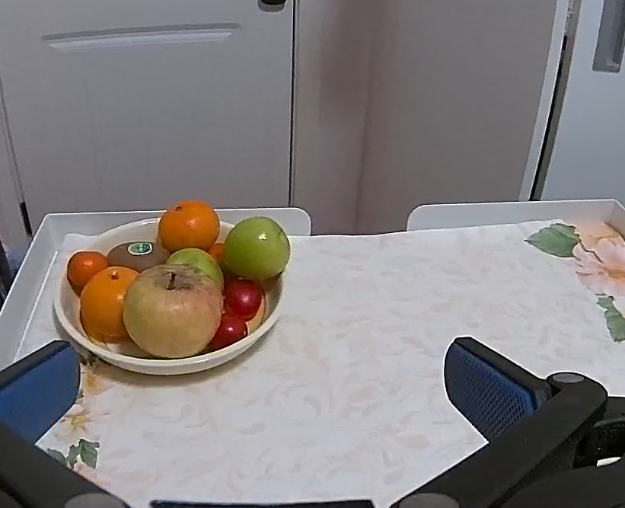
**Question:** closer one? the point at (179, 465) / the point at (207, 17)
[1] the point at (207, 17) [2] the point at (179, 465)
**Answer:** 2

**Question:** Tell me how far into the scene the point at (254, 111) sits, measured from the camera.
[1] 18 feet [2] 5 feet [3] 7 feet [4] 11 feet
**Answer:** 2

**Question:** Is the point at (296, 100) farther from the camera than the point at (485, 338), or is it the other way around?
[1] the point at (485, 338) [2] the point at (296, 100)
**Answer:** 2

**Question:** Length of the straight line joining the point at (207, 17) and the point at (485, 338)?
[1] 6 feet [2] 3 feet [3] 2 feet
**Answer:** 2

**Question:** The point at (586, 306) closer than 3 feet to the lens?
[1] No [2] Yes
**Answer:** 2

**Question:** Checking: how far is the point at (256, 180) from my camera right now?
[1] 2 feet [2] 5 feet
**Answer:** 2

